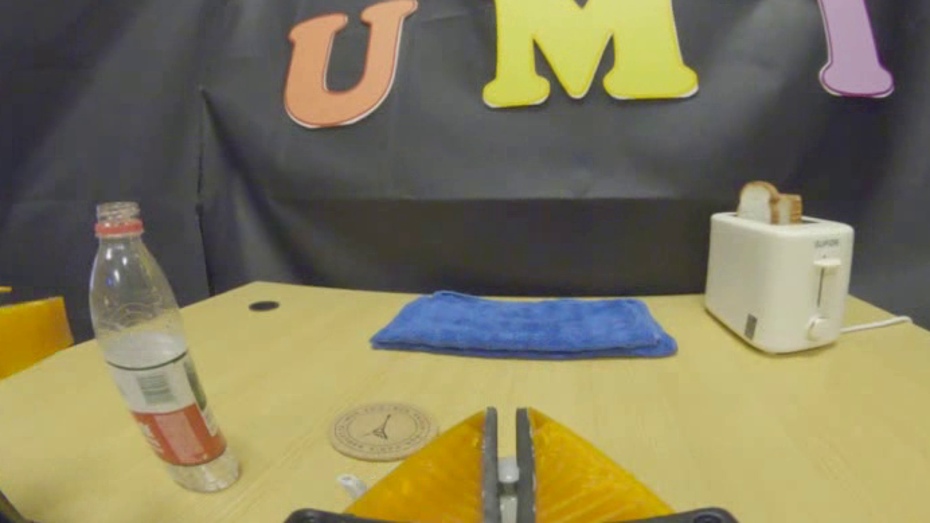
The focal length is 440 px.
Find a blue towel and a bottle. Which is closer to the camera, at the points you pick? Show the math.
Blue towel: at (456, 323), depth ≈ 54.5 cm
Bottle: at (133, 307), depth ≈ 18.4 cm
Comparison: 18.4 < 54.5
Answer: bottle
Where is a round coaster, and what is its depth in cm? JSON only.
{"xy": [383, 430], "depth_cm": 32.2}
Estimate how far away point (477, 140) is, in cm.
70.6
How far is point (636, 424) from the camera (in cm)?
32.7
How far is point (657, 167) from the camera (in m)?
0.618
